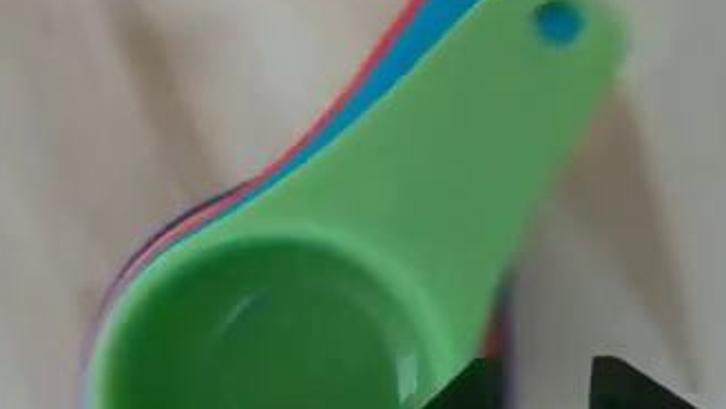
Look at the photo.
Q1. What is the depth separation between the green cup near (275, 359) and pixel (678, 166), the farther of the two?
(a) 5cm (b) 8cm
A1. a

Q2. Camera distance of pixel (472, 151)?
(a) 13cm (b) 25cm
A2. a

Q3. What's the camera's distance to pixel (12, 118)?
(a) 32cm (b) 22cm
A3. b

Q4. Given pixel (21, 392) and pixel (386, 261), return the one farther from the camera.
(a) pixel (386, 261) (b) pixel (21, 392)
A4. b

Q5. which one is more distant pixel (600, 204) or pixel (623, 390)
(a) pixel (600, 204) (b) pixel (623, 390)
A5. a

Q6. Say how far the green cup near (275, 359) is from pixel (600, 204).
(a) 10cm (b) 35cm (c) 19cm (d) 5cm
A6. a

